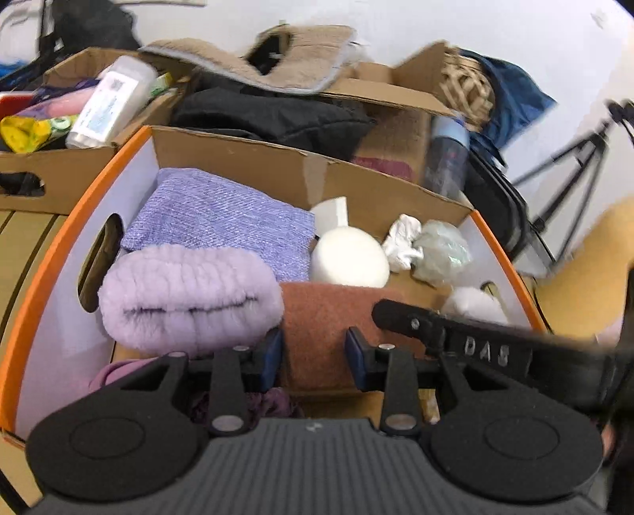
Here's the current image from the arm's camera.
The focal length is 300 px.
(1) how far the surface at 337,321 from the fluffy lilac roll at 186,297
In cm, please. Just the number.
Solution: 8.1
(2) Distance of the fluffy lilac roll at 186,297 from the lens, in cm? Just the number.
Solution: 12.6
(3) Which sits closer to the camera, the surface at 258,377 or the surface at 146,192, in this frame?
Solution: surface at 258,377
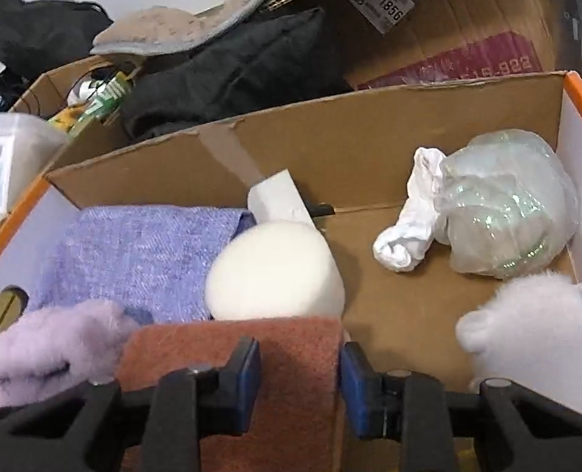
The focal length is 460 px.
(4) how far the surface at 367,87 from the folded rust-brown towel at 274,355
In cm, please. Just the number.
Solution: 28.5
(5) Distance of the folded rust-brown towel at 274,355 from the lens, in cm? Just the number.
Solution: 14.7
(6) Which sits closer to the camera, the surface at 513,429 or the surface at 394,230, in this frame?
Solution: surface at 513,429
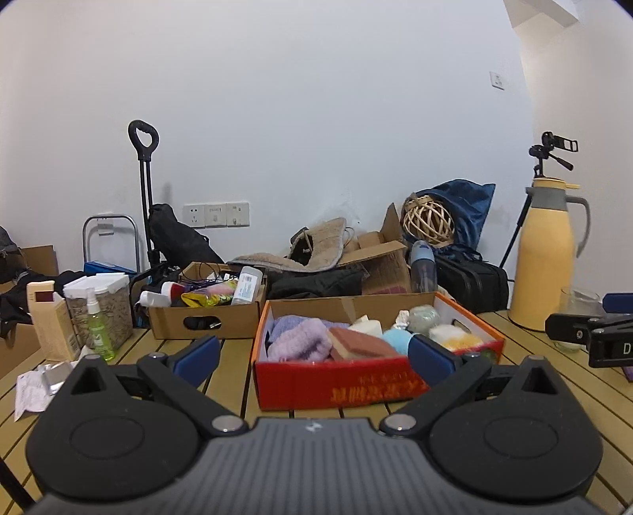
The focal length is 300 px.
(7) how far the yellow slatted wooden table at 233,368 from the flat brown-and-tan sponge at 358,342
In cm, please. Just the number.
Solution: 19.5
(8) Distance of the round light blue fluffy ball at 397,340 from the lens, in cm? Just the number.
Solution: 42.4
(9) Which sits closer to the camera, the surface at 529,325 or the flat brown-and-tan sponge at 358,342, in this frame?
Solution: flat brown-and-tan sponge at 358,342
